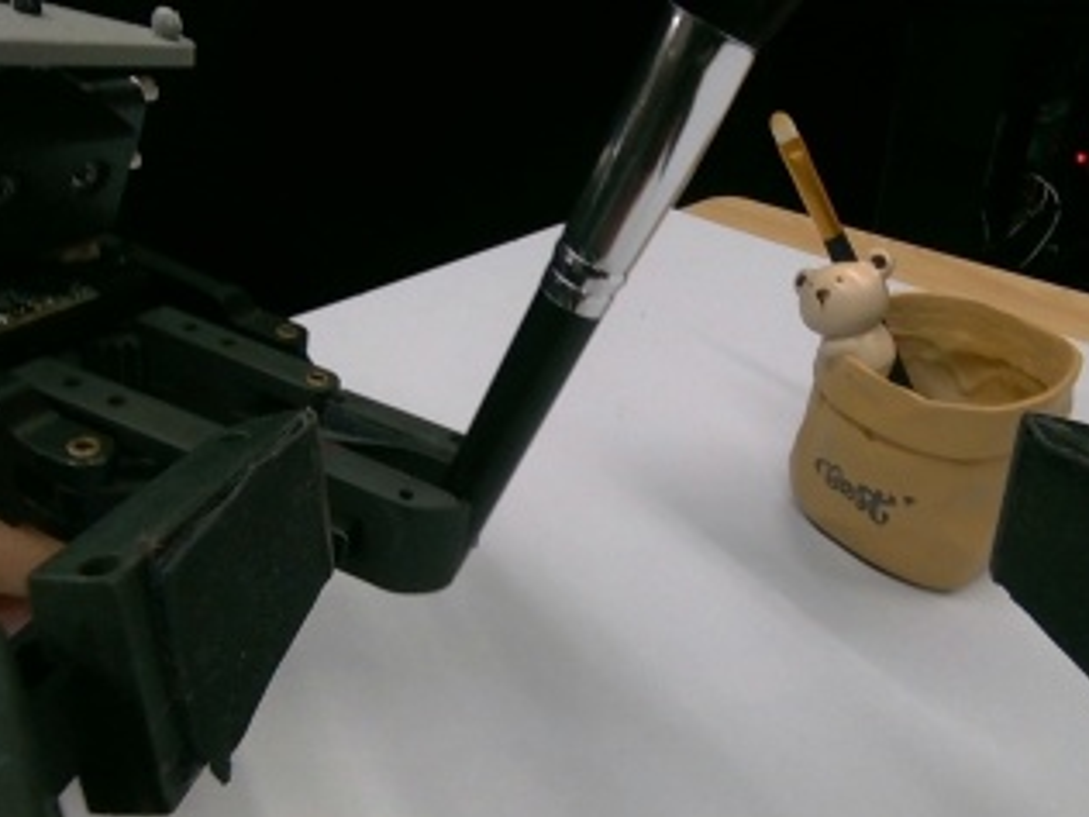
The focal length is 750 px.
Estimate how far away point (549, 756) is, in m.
0.22
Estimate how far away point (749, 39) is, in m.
0.10
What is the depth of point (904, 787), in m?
0.20
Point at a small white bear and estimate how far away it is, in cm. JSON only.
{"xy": [842, 287], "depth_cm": 23.2}
